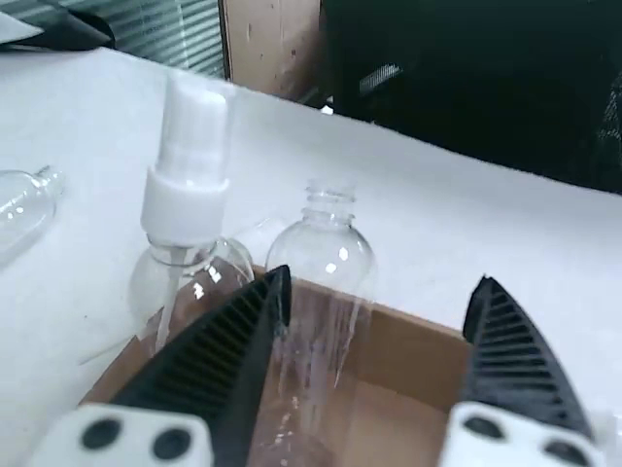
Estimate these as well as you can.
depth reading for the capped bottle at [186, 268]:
12.7 centimeters
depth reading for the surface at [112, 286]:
25.6 centimeters
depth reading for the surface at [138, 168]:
34.2 centimeters
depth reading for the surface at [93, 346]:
22.6 centimeters
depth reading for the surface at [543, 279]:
28.1 centimeters
